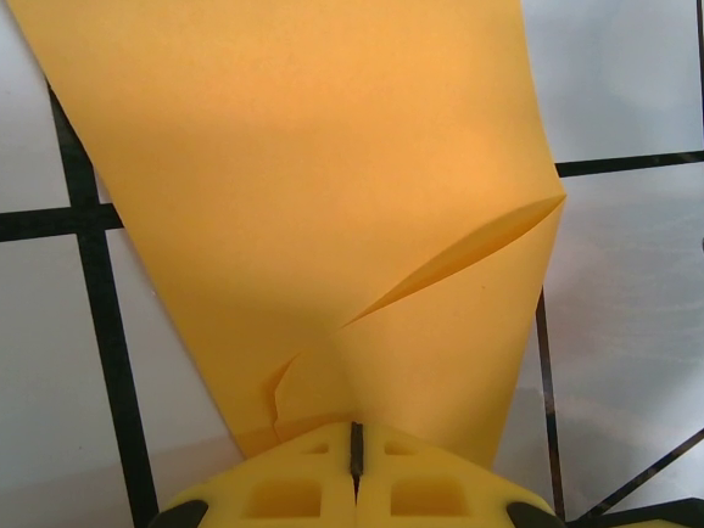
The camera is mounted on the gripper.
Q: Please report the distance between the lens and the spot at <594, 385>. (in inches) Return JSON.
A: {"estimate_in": 5.5}
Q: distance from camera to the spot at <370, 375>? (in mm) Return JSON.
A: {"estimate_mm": 96}
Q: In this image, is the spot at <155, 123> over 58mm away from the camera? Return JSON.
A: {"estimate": true}
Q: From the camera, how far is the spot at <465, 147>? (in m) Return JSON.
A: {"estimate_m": 0.111}
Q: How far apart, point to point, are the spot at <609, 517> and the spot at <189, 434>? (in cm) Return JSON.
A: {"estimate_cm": 10.1}
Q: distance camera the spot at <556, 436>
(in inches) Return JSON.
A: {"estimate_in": 5.1}
